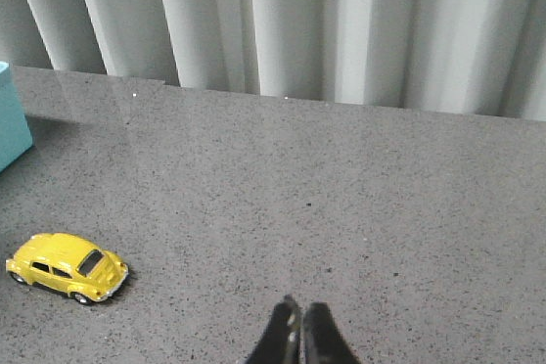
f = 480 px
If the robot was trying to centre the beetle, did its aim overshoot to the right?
yes
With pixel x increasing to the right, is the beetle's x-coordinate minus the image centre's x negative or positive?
negative
